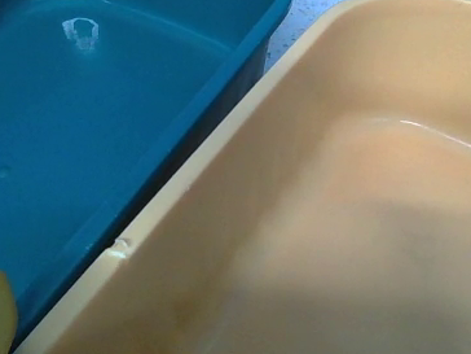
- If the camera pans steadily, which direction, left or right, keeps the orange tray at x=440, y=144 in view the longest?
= right
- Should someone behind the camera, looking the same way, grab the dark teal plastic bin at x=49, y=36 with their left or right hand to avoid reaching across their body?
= left
